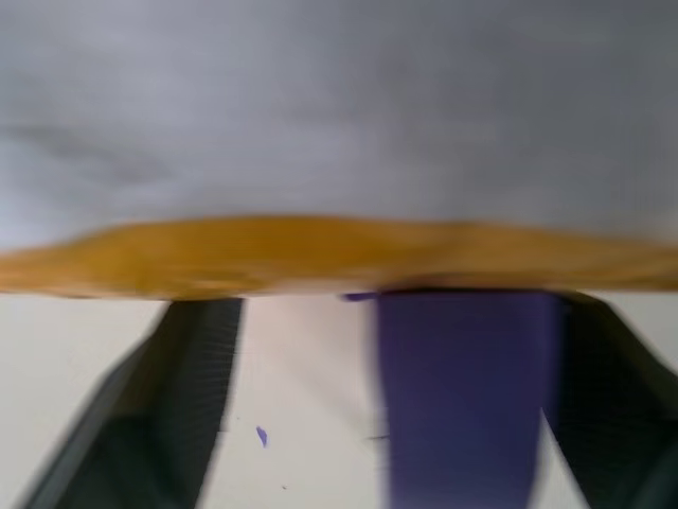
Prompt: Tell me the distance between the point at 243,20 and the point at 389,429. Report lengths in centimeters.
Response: ~6.3 centimetres

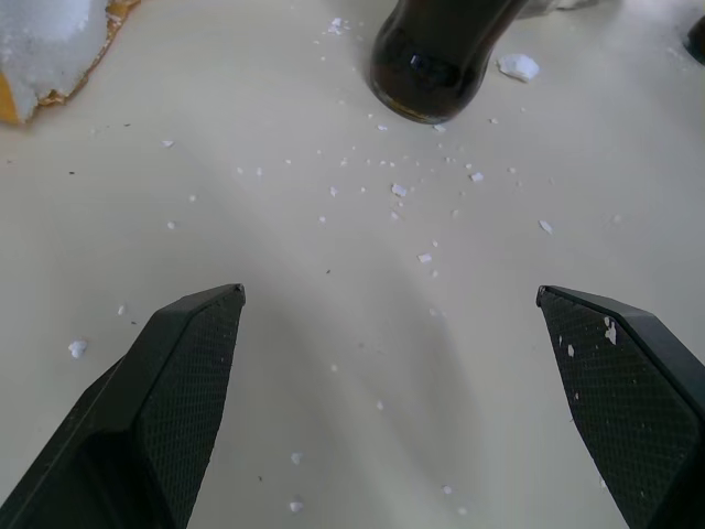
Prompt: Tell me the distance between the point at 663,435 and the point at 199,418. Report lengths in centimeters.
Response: ~7.3 centimetres

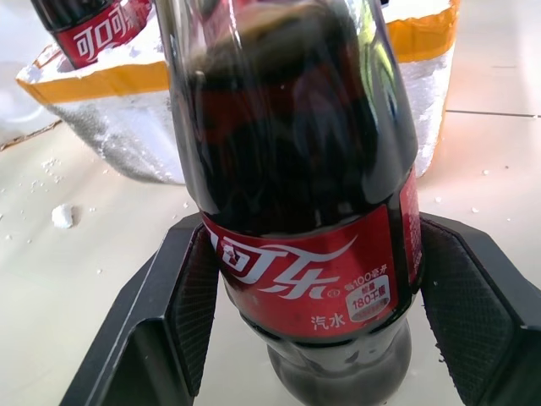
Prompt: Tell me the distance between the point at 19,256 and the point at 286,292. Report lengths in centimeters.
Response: ~28.3 centimetres

